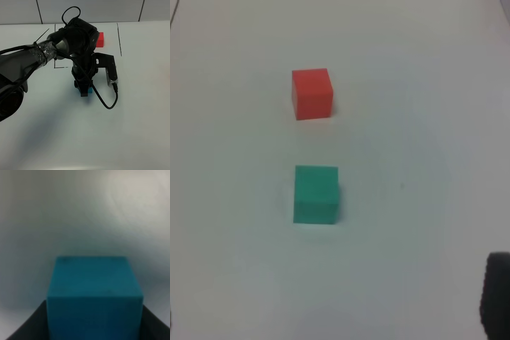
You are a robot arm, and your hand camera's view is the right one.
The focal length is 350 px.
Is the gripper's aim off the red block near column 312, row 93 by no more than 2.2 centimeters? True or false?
true
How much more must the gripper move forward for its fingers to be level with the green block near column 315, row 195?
~19.6 centimeters
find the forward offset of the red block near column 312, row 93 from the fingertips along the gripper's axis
~31.3 centimeters
